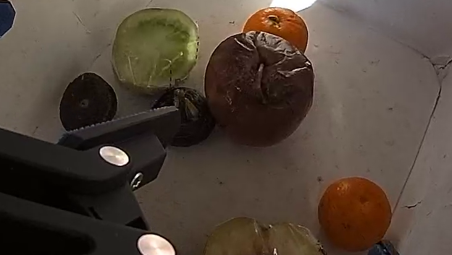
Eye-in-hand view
> the large dark red fruit at pixel (x=258, y=80) broader than 10 centimetres
Reply YES or NO.
NO.
> How far back from the lens is the green fruit at pixel (x=155, y=47)?
About 23.8 centimetres.
> So how far away from us is the large dark red fruit at pixel (x=258, y=80) in this picture?
Somewhere near 20.0 centimetres.
